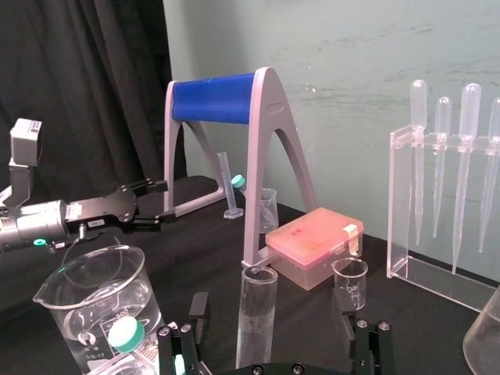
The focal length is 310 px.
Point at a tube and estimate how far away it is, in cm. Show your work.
Location: (256, 312)
Edges: (238, 316), (273, 319)
Apparent size = sqrt((273 - 238)^2 + (319 - 316)^2) = 35 px
Real size: about 1.7 cm
Depth = focal length * real size / apparent size = 310 * 1.7 / 35 = 15.1 cm
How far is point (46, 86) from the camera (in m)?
1.066
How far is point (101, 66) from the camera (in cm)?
98.0
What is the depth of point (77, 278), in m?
0.321
